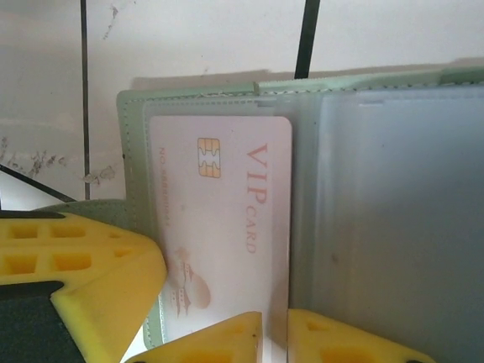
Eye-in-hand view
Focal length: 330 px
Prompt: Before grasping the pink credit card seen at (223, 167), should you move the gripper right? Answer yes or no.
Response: No

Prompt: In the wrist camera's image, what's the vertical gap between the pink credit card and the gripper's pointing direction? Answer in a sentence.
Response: The end-effector-frame vertical offset from the gripper line to the pink credit card comes out to 1.5 inches up.

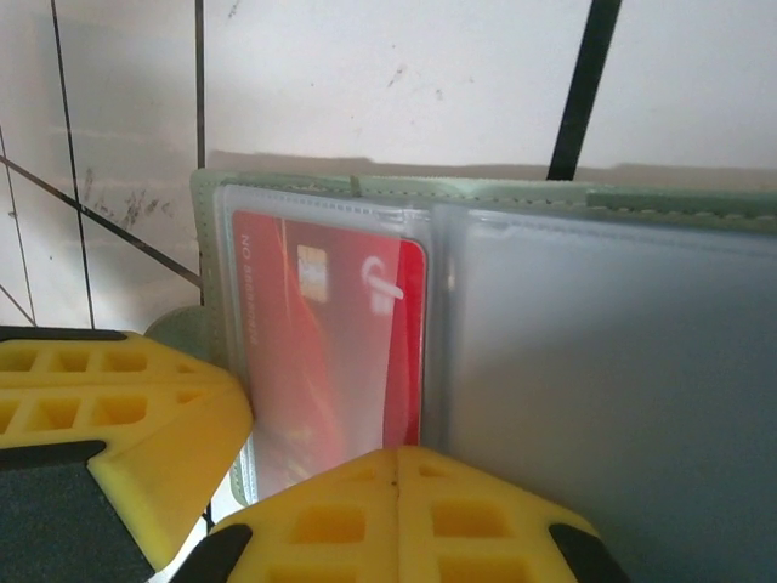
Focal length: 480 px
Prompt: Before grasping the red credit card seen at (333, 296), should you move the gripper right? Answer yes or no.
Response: No

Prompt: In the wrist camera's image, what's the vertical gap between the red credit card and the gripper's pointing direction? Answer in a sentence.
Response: The end-effector-frame vertical offset from the gripper line to the red credit card comes out to 1.1 inches up.

